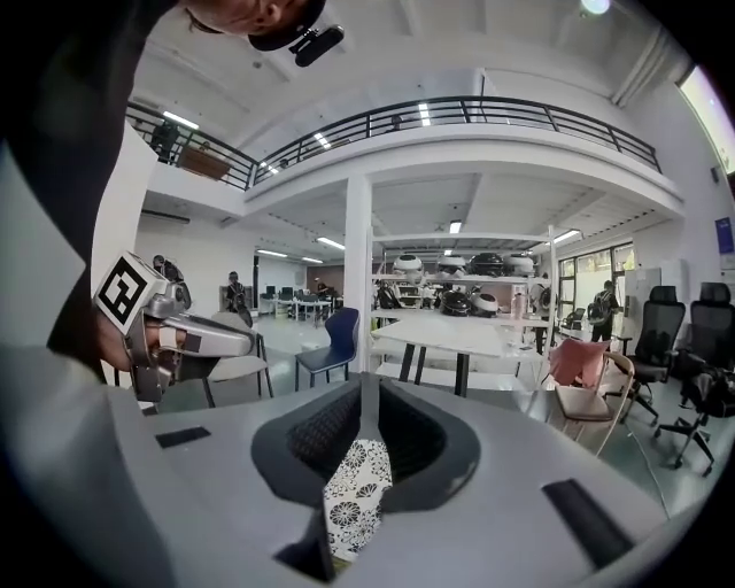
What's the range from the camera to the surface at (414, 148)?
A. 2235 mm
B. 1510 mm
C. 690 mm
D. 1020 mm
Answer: B
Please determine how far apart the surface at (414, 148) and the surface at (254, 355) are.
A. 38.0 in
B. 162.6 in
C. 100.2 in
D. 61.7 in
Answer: C
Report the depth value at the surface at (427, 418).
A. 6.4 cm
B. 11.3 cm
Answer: A
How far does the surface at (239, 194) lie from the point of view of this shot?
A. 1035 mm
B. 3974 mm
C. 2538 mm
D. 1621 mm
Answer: C
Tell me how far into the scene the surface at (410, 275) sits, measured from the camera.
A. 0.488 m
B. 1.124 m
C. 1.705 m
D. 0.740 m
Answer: C
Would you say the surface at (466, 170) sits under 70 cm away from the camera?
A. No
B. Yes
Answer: A
